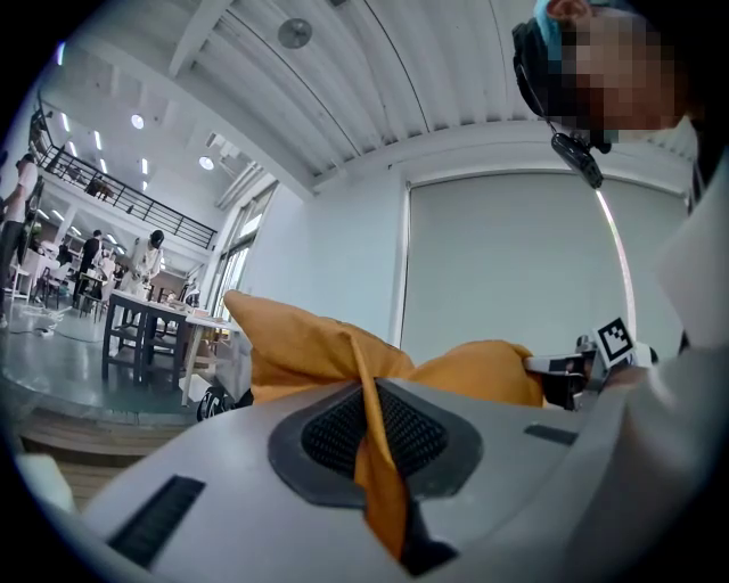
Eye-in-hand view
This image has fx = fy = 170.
### Could you estimate how far the spot at pixel (327,222) is from the camera?
Looks like 1.56 m.

### What's the distance to the spot at pixel (443,278) from the camera position?
1.09 m or so.

### Compute the norm of the vector from the spot at pixel (443,278) to the spot at pixel (387,276).
Best guess: 0.38 m.

### What is the direct line distance between the spot at pixel (451,273) and the spot at pixel (383,141)?
roughly 1.41 m

